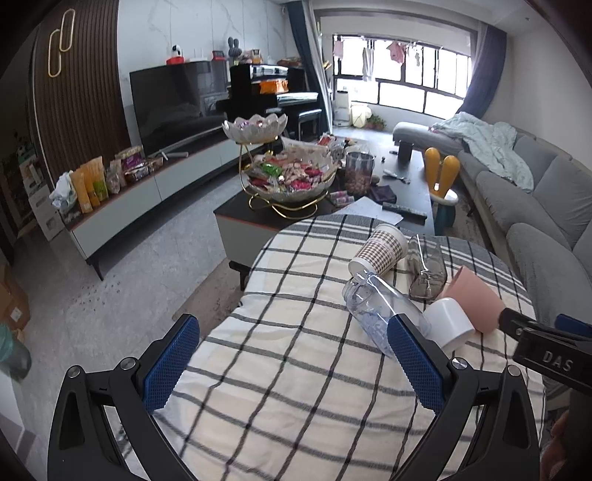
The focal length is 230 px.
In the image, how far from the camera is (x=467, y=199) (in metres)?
1.594

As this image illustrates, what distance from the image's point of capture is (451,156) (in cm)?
91.7

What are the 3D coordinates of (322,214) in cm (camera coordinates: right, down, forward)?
(8.6, -11.2, 67.5)

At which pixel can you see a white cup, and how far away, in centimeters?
(450, 326), 22.1 centimeters

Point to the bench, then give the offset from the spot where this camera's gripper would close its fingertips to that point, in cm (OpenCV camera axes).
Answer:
(281, 414), offset (-1.3, 15.1, 7.9)

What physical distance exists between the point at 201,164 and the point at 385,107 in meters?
3.854

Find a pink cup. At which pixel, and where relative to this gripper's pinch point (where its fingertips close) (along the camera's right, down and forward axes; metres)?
(476, 302), offset (0.264, 0.039, 0.114)

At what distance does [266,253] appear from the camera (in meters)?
0.417

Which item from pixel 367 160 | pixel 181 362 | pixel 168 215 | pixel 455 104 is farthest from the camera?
pixel 455 104

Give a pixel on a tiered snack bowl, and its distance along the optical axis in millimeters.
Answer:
(292,178), 661 millimeters

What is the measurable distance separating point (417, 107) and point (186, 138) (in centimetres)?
412.8

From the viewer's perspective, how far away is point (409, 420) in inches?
7.34

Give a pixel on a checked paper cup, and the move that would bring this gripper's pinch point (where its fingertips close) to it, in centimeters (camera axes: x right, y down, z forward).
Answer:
(377, 254), offset (12.8, -3.1, 19.8)

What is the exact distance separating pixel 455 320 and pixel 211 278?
3.303 feet

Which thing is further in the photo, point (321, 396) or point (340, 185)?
point (340, 185)

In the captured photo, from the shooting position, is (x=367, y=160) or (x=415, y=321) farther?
(x=367, y=160)

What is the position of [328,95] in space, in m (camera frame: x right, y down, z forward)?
(0.509, -2.317, 2.774)

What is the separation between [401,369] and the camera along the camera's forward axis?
24.2cm

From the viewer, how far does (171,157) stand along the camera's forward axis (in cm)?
141.4

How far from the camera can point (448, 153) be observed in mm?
1723

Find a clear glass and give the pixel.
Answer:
(427, 268)

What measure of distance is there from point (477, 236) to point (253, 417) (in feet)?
5.584

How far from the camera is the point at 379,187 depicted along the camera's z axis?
78.2 centimetres
